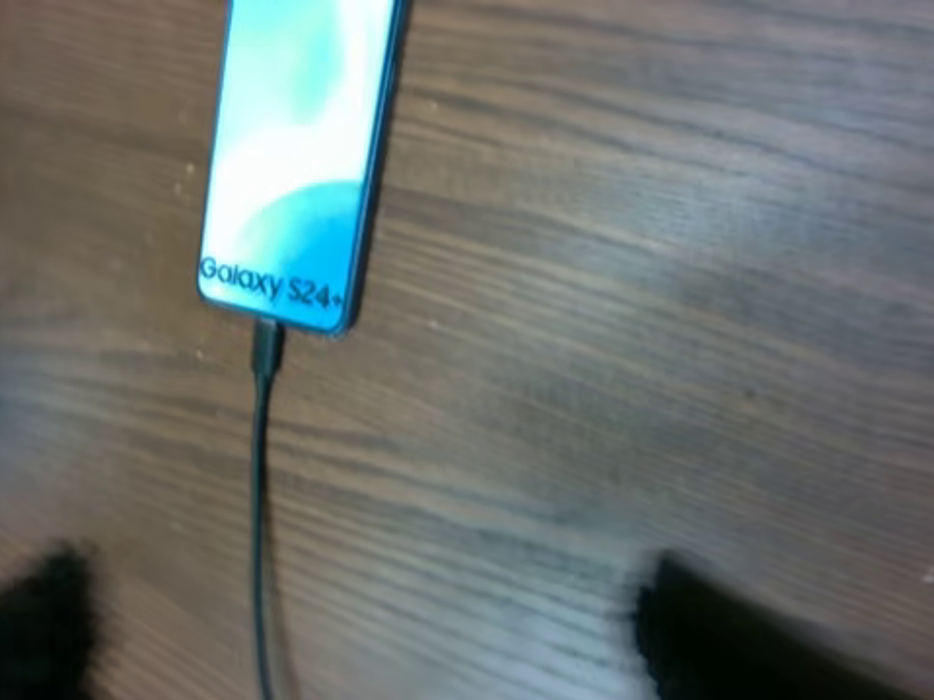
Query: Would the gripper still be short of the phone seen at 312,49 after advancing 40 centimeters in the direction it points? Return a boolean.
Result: False
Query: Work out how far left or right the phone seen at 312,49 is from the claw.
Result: 27 millimeters left.
